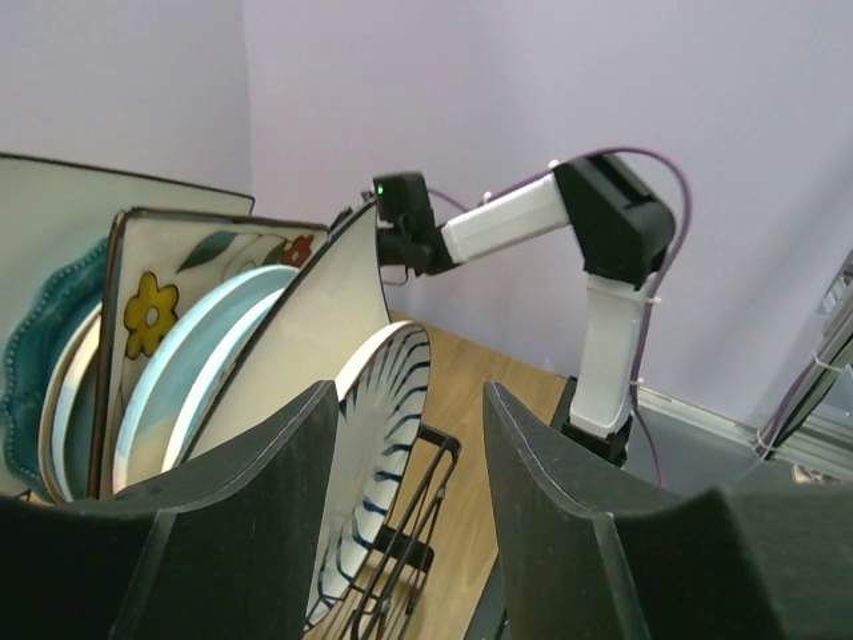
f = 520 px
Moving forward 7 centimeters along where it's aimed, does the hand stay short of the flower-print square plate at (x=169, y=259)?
yep
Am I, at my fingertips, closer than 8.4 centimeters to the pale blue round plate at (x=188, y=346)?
nope
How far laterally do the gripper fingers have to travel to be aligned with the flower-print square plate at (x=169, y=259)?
left 5.4 inches
